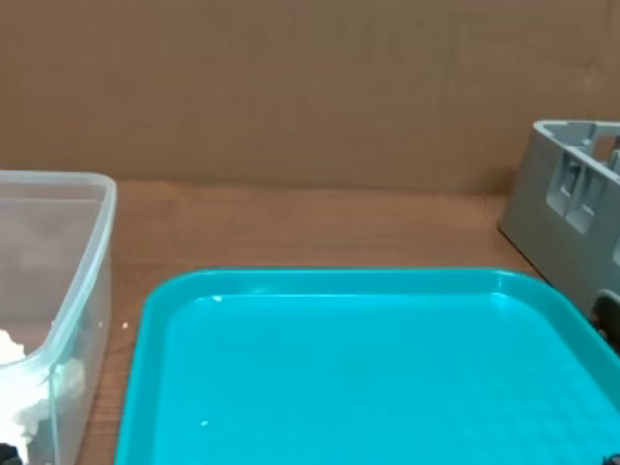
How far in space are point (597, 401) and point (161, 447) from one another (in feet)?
0.847

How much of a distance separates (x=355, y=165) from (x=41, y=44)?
1.040 feet

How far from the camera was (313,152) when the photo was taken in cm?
61.2

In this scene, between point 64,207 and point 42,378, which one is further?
point 64,207

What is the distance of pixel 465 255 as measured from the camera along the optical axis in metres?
0.515

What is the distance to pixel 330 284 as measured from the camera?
0.442 meters

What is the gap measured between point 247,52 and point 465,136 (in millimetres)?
234

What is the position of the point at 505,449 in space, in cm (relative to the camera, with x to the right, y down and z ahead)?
(10.7, 11.9, 31.8)

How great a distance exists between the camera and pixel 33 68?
557 mm

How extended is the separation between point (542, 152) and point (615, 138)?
0.106 meters

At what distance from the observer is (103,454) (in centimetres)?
29.8

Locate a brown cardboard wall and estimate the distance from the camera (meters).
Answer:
(311,46), 0.565 meters

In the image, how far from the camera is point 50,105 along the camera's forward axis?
0.574 meters

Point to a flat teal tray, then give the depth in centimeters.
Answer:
[348, 412], 33.5 centimeters

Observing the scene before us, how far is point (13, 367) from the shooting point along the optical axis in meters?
0.208

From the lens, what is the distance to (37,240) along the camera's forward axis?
369 mm

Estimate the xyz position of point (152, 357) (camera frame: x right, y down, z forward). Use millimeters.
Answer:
(-95, 76, 356)

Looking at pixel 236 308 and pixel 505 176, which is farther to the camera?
pixel 505 176

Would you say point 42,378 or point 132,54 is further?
point 132,54
